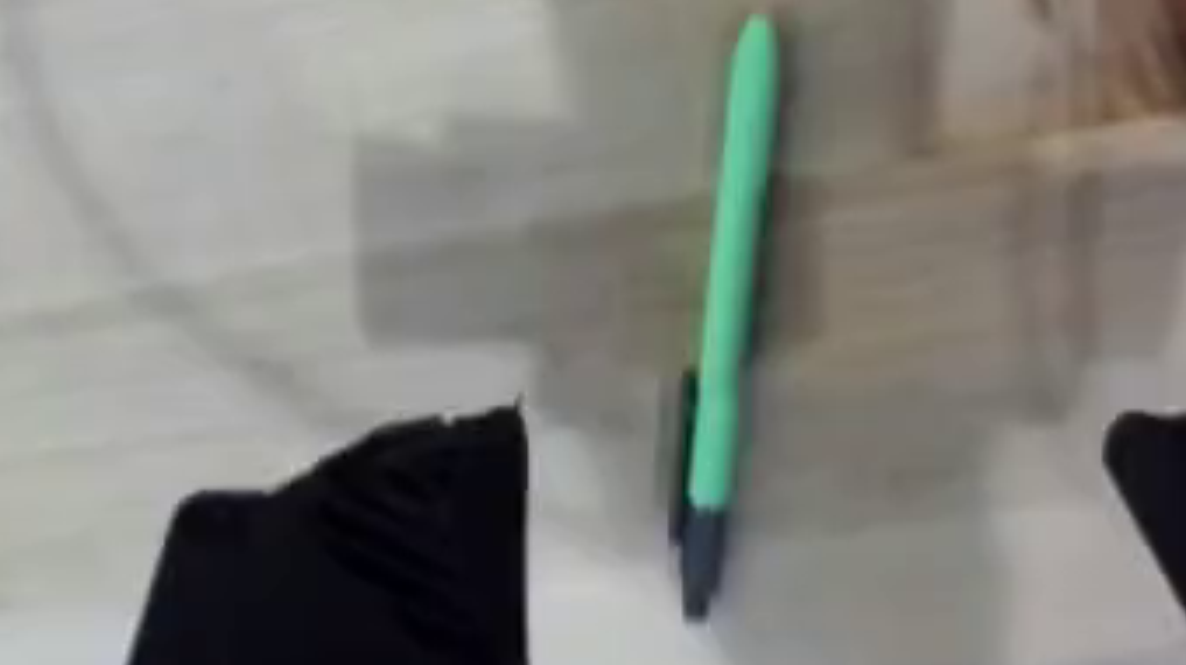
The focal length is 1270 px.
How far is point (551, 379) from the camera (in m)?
0.307
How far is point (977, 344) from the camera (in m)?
0.298
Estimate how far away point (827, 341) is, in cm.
30.0
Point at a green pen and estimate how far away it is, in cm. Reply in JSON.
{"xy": [725, 306], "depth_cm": 29.0}
